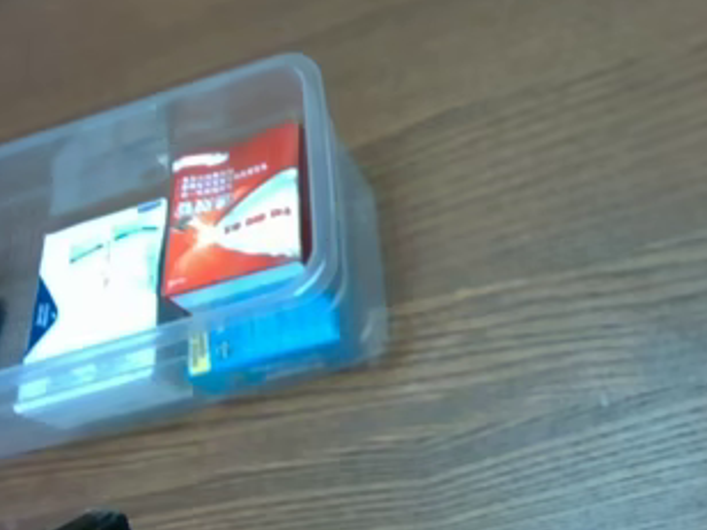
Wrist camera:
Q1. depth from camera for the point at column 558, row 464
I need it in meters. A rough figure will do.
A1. 0.32 meters

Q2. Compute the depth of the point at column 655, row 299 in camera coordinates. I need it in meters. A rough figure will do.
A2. 0.34 meters

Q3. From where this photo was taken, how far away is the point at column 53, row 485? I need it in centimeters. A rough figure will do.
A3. 43 centimeters

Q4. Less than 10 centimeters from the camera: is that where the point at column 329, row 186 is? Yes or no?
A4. no

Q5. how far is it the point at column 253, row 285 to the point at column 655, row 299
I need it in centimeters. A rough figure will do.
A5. 19 centimeters

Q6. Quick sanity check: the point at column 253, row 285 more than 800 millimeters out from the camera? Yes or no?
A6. no

